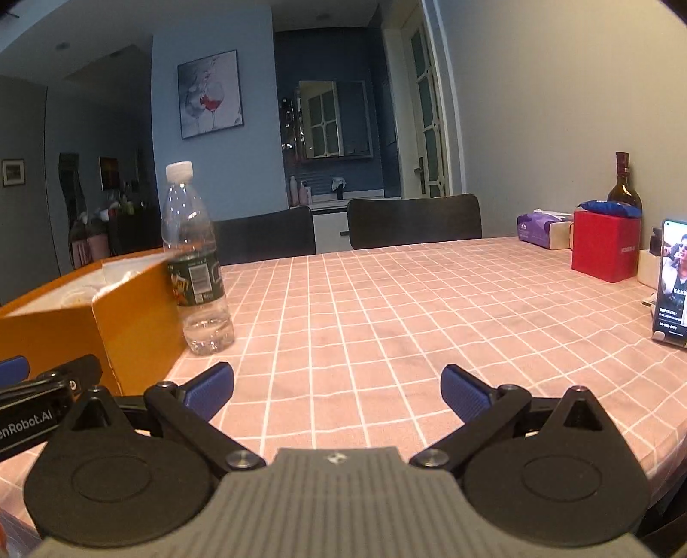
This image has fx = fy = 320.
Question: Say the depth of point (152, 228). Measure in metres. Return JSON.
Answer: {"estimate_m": 3.10}

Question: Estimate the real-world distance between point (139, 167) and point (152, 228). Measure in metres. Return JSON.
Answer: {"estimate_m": 0.92}

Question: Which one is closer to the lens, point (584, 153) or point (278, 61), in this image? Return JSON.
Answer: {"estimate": "point (584, 153)"}

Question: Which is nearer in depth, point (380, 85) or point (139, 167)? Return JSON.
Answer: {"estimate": "point (380, 85)"}

